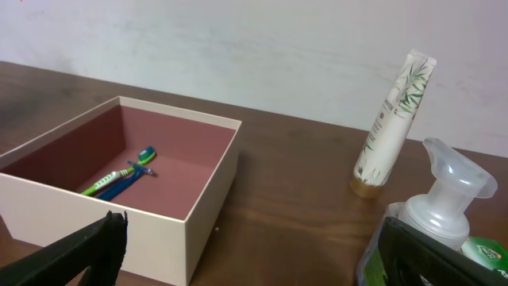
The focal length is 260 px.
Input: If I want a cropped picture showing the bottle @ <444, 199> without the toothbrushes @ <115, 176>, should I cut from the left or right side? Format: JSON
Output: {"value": "left"}
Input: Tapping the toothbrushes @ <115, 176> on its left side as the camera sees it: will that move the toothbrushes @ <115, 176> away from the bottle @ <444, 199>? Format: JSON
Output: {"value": "no"}
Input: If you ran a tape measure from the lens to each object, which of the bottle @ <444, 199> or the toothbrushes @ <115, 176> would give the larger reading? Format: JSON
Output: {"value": "the toothbrushes"}
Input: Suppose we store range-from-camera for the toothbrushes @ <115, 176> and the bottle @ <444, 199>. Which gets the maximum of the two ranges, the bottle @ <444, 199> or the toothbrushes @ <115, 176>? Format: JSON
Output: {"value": "the toothbrushes"}
